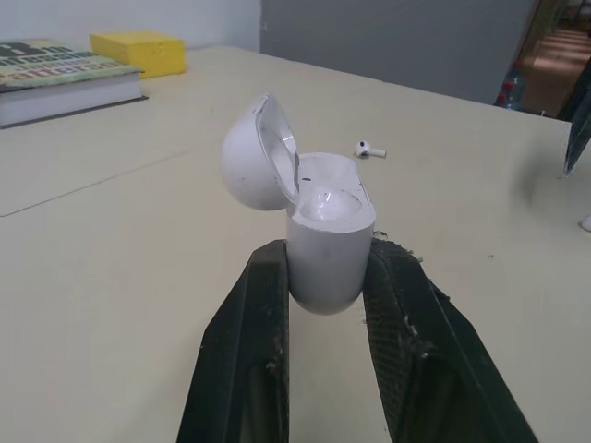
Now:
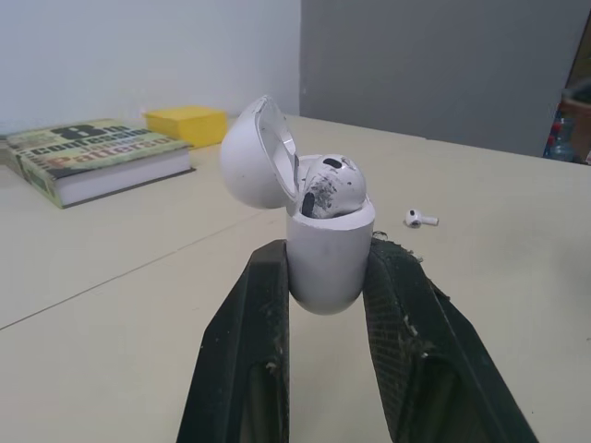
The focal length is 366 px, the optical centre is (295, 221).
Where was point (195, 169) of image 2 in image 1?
[147, 97]
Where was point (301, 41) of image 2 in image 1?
out of view
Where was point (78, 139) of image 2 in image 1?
[12, 57]
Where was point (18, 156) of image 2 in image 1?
out of view
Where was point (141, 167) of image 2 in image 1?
[87, 91]
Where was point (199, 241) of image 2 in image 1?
[150, 164]
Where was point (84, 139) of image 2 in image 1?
[20, 57]
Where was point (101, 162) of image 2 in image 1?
[41, 81]
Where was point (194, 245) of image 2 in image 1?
[145, 168]
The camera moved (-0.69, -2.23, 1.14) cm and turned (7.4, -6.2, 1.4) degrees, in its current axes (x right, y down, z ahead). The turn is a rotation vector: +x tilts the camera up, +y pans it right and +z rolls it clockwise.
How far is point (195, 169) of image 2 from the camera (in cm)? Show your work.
In image 1: (147, 97)
Lens distortion: small
Without the rotation = (147, 97) rotated by (-7.4, 6.2, -1.4) degrees = (193, 154)
Parallax in y = 154 - 169 = -15 px
Pixels from centre = 154 - 221 = -67 px
Depth = (focal length × move down - pixels from centre × move ahead) / parallax = (366 × (-2.23) - (-67) × 1.14) / (-15) = (-816.18 - (-76.38)) / (-15) = -739.8 / (-15) = 49.3 cm
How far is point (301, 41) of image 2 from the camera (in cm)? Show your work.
In image 1: out of view, so can't triangulate
Estimated depth ≈ 90.6 cm
